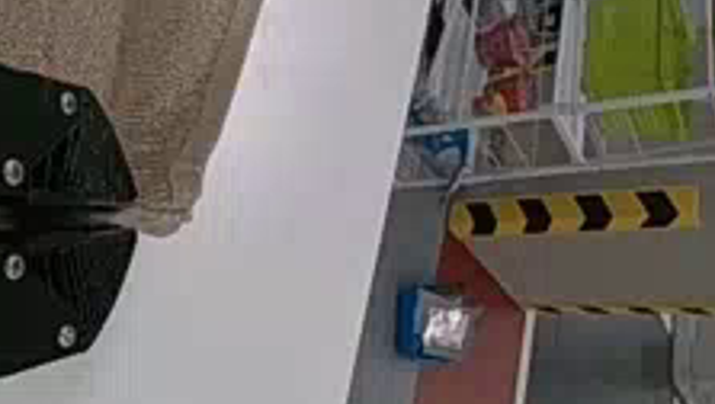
Point (274,264) nearer to the lens than point (431,303)? Reply YES or NO. -> YES.
What is the Euclidean distance between point (559,376) and point (347,171)? -> Approximately 3.24m.
Could you estimate how far point (630,46) is from the camera? -> Approximately 1.53m.
